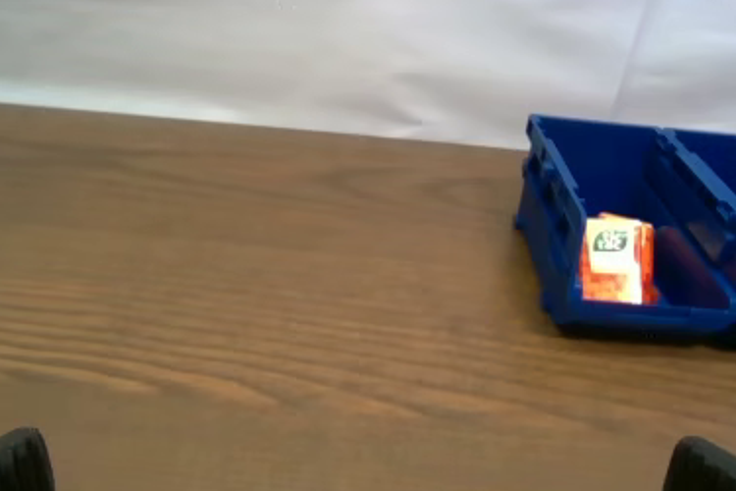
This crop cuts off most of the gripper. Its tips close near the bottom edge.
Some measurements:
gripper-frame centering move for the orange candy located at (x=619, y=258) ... 145mm to the right and 104mm down
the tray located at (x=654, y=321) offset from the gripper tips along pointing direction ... 241mm
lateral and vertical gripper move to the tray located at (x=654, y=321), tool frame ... 160mm to the right and 128mm down
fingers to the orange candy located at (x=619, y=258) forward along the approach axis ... 271mm
